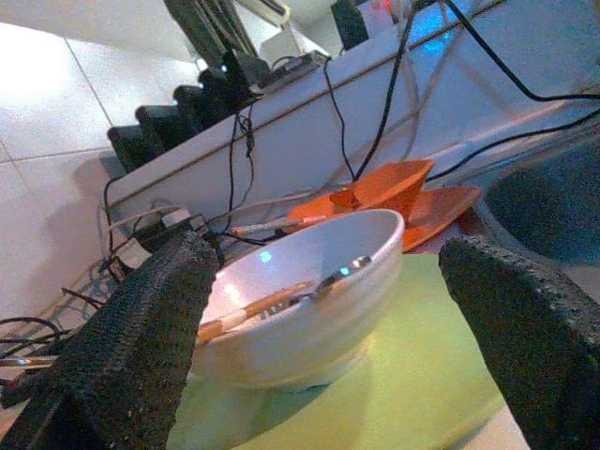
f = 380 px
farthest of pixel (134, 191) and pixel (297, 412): pixel (134, 191)
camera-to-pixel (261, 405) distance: 8.2 inches
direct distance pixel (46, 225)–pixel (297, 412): 25.9 inches
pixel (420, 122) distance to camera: 22.8 inches
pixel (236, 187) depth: 27.3 inches
